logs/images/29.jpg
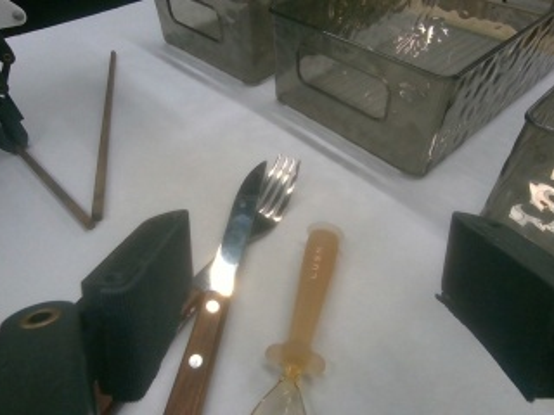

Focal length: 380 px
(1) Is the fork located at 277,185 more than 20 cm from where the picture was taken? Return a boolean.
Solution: True
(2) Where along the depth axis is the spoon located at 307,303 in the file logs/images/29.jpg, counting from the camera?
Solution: 18.7 cm.
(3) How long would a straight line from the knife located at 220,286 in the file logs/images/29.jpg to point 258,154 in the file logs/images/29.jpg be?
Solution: 11.7 cm.
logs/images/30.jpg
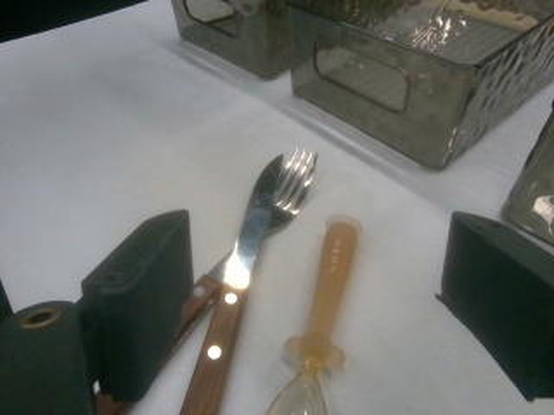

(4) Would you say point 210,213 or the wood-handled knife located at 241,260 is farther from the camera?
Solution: Point 210,213.
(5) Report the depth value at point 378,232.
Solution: 22.2 cm.
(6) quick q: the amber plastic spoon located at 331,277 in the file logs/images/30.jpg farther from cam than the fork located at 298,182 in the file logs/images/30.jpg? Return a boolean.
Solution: False
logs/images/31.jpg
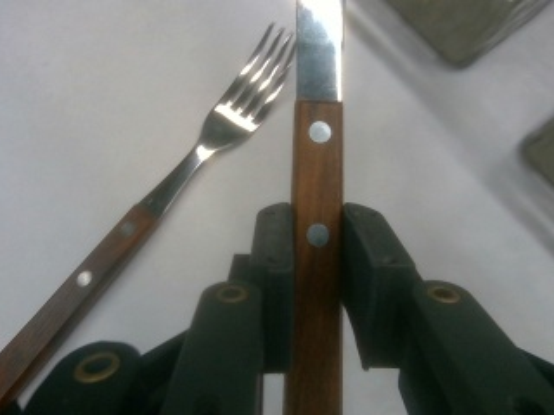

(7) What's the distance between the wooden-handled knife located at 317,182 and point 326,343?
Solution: 3.7 cm.
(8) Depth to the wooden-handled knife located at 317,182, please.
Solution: 8.7 cm.
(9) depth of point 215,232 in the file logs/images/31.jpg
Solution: 17.2 cm.
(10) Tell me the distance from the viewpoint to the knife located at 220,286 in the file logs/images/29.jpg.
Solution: 20.0 cm.
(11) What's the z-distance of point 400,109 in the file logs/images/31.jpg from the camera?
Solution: 18.3 cm.
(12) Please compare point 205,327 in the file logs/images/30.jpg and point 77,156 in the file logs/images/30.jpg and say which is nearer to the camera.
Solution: Point 205,327 in the file logs/images/30.jpg.
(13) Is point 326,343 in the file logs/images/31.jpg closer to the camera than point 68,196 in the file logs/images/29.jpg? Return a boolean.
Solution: True
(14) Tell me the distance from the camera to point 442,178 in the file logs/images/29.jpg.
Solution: 25.8 cm.
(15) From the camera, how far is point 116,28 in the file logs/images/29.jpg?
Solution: 45.0 cm.
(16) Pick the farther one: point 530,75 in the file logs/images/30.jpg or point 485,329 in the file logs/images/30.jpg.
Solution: Point 530,75 in the file logs/images/30.jpg.
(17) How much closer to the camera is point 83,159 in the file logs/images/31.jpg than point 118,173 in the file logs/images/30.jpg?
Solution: 9.2 cm.
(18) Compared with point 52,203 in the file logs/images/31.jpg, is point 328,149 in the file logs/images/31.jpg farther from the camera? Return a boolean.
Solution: False
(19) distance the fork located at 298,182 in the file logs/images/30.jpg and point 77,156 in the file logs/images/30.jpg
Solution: 17.5 cm.
